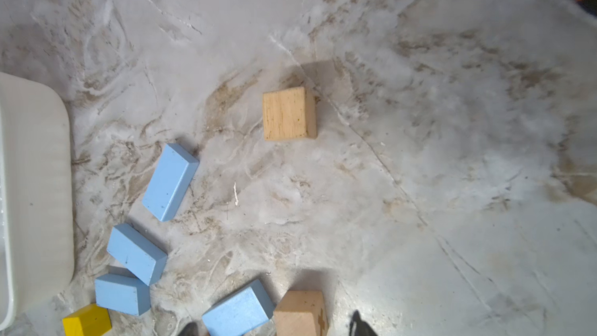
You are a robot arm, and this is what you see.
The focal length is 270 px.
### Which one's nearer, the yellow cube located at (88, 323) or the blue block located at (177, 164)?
The blue block, by the look of it.

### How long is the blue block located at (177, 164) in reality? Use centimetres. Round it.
Around 6 centimetres, longest side.

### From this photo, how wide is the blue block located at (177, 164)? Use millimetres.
I'd put it at 32 millimetres.

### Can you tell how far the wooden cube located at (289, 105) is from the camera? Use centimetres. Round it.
17 centimetres.

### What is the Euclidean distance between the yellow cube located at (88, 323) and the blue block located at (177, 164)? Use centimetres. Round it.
They're about 20 centimetres apart.

